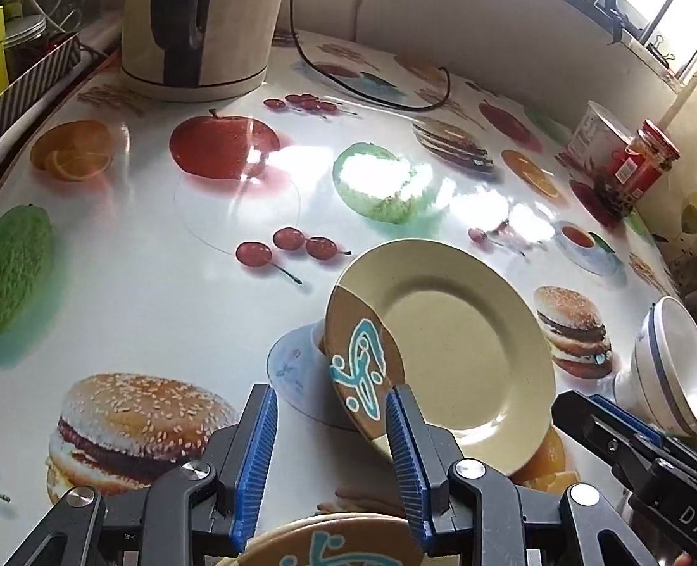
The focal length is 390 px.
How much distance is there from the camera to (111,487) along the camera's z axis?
129 millimetres

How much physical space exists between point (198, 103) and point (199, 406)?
25.0 centimetres

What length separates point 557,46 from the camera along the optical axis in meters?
0.472

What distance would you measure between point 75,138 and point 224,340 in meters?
0.202

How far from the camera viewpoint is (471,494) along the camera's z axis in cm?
6.8

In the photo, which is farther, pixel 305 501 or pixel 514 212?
pixel 514 212

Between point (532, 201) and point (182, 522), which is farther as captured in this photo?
point (532, 201)

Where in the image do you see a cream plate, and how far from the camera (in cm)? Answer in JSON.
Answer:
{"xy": [448, 344], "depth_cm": 21.7}

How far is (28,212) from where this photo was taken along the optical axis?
7.15 inches

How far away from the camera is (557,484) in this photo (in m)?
0.195

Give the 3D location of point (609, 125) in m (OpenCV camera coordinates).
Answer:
(0.369, -0.223, 0.422)

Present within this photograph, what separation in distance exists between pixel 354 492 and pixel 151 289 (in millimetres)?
146

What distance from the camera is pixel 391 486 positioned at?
170 mm

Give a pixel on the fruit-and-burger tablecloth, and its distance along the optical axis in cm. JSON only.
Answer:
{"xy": [154, 265], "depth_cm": 19.5}

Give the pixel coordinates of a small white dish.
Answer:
[681,368]

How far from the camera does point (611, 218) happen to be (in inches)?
16.77

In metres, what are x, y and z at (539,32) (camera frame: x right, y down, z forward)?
(0.300, -0.389, 0.459)

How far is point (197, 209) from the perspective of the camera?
0.736 ft

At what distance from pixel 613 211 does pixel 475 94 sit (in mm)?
252

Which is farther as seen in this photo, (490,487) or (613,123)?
(613,123)
